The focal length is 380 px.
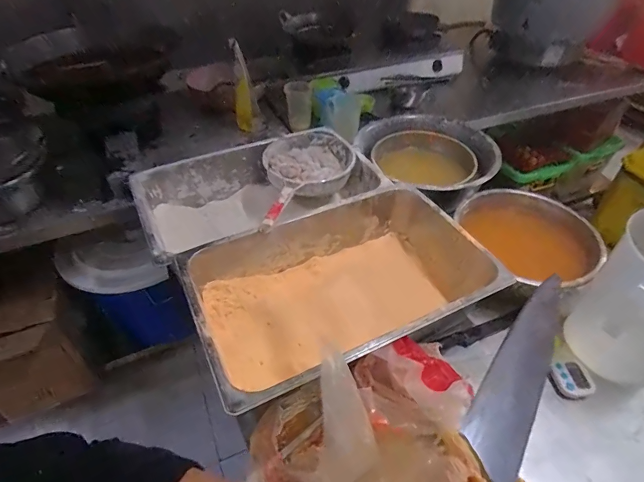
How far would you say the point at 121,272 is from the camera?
1.107 m

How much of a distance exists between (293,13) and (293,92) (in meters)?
0.391

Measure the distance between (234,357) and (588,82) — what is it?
1758 millimetres

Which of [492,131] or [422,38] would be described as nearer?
[422,38]

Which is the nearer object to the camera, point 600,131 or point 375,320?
point 375,320

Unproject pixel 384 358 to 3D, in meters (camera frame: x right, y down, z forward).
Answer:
(0.094, 0.176, 0.572)

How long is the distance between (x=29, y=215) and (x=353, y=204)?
0.762 m

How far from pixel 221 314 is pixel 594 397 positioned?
0.686m

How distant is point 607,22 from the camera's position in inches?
57.97

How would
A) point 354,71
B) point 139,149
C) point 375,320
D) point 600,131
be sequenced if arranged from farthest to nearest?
1. point 600,131
2. point 354,71
3. point 139,149
4. point 375,320

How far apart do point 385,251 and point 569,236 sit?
0.383 meters

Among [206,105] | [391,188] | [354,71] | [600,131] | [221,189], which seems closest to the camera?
[391,188]

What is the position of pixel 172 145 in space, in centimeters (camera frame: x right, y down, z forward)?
(-45.8, -29.2, 116.7)

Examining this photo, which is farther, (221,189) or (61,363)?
(61,363)

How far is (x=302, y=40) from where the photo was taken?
1474 mm

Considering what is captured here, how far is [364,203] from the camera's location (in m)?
0.825

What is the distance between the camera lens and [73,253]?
1.111 meters

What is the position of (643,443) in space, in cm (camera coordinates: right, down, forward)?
(51.4, 32.4, 61.1)

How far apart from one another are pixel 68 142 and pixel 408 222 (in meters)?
0.971

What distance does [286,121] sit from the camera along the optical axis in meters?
1.231

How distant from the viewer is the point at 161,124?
1.153 m

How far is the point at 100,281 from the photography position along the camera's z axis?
1.099 meters

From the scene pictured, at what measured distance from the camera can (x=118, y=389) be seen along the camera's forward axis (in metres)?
1.436
